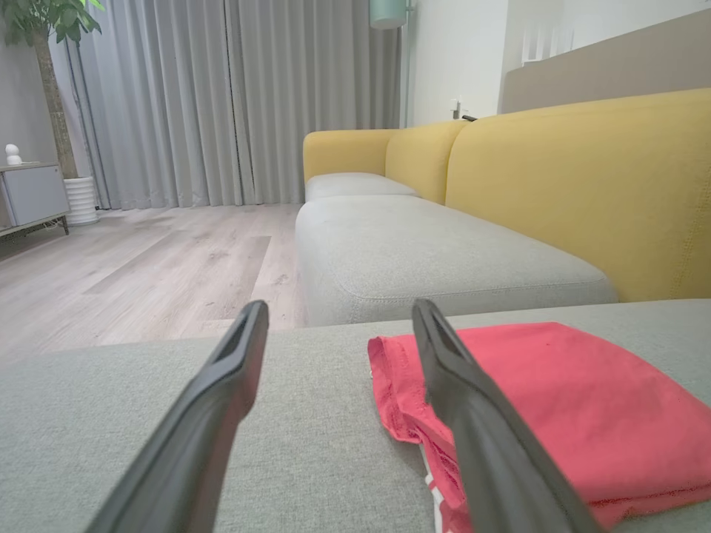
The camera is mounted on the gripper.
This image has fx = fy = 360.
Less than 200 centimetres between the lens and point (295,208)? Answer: No.
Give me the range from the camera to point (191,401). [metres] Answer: 0.066 metres.
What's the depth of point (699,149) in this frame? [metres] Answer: 0.599 metres.
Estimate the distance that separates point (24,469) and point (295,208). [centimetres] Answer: 317.1 centimetres.
